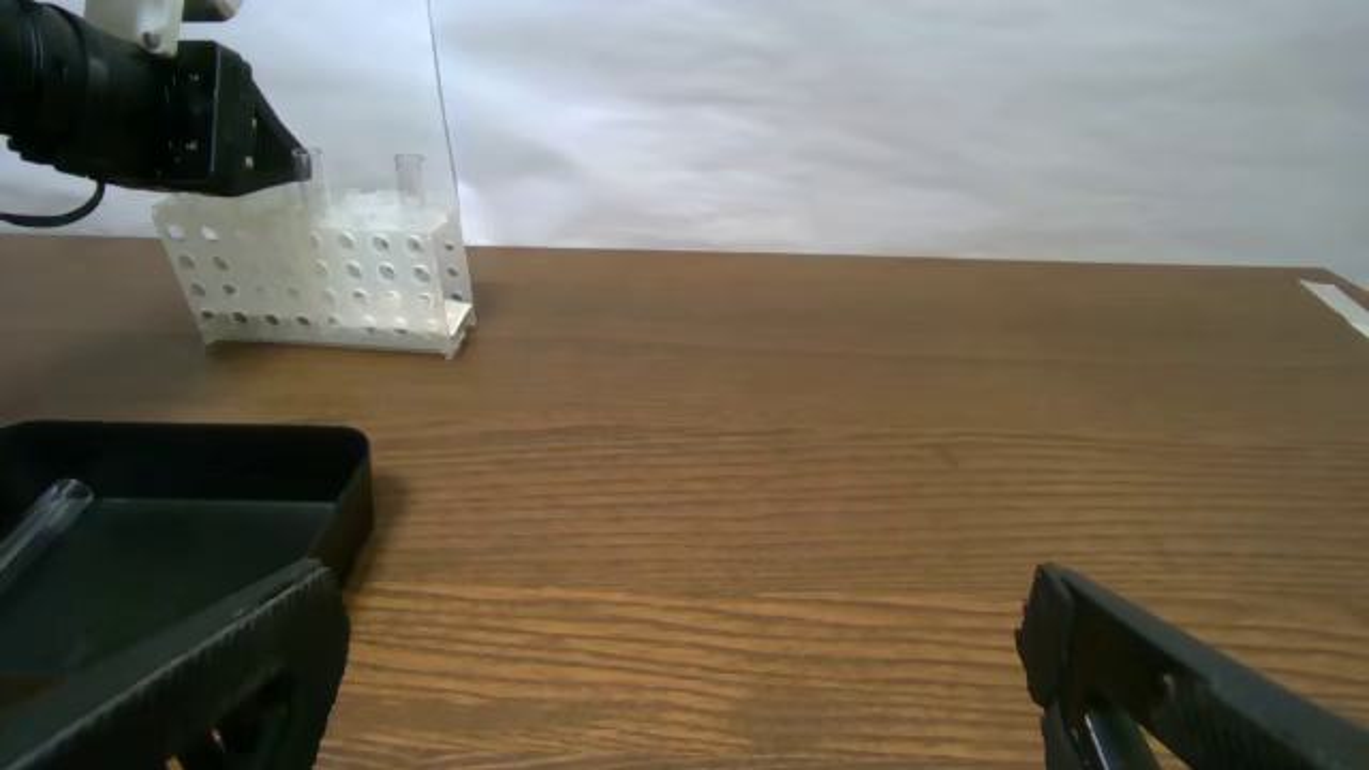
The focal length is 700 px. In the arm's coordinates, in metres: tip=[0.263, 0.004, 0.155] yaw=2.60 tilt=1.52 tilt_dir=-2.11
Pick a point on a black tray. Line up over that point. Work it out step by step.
Black tray: at (229, 501)
Spot straight below the gripper: below the picture
Offset right in the picture ≈ -0.225 m
Offset up in the picture ≈ 0.193 m
Picture right, in the arm's axes = (cos(yaw), sin(yaw)) = (cos(2.60), sin(2.60)) = (-0.857, 0.516)
Picture up, in the arm's axes = (-sin(yaw), cos(yaw)) = (-0.516, -0.857)
Move = offset right · picture right + offset up · picture up = -0.225 · (-0.857, 0.516) + 0.193 · (-0.516, -0.857) = (0.093, -0.282) m
Target = tip + move = (0.263, 0.004) + (0.093, -0.282) = (0.356, -0.278) m
Length of the move = √(0.093² + (-0.282)²) = 0.297 m
Lined up already (within 0.02 m)? 0.297 ≥ 0.02, so no
